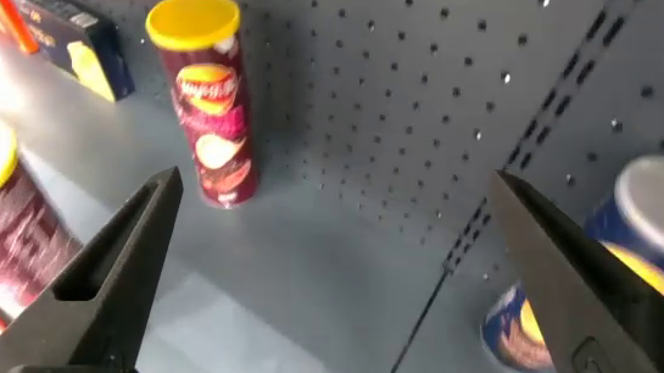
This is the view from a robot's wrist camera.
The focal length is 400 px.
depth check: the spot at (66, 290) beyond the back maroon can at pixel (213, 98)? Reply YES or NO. NO
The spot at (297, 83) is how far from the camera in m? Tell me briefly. Roughly 0.391 meters.
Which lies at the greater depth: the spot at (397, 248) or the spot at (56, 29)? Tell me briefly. The spot at (56, 29).
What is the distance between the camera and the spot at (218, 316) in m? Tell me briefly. I'd say 0.370 meters.
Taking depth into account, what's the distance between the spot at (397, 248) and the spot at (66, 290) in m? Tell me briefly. ~0.373 meters
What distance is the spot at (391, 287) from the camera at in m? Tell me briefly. I'd estimate 0.400 meters.
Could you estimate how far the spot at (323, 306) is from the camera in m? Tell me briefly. That's 0.383 meters.
